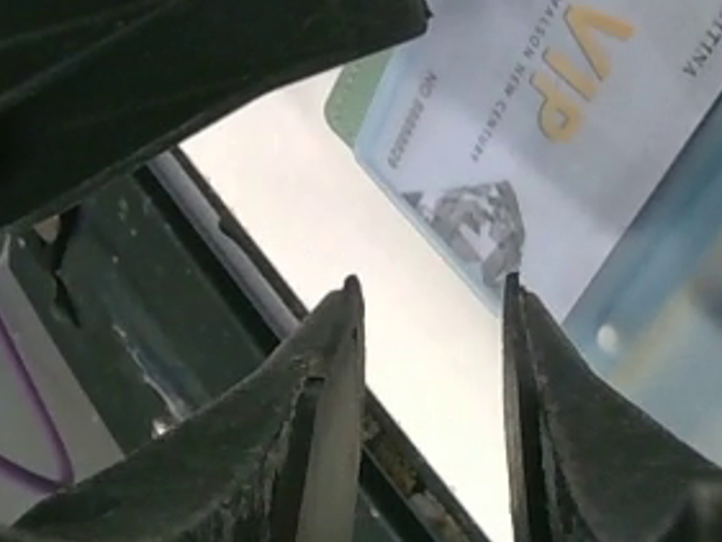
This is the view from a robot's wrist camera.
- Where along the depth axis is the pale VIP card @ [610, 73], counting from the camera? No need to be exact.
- 16cm
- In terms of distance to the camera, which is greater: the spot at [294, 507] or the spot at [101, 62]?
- the spot at [101, 62]
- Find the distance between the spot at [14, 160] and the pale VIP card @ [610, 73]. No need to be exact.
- 10cm
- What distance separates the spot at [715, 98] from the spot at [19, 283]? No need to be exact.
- 38cm
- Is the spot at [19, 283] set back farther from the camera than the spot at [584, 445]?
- yes
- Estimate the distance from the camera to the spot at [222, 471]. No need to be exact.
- 9cm
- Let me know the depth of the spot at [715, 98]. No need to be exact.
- 15cm
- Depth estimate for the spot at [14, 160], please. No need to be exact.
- 16cm
